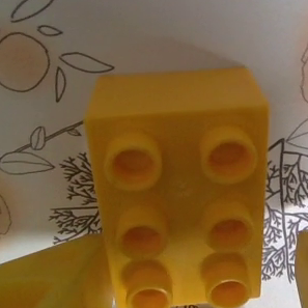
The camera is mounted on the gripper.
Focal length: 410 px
Input: Can you estimate how long the orange-yellow six-stud brick near (179, 196) is?
Output: It's 52 millimetres long.
Input: Let's figure out how wide the orange-yellow six-stud brick near (179, 196) is.
Output: About 31 millimetres.
Input: What's the camera's distance to the orange-yellow six-stud brick near (179, 196)?
Output: The orange-yellow six-stud brick near (179, 196) sits about 76 millimetres away.
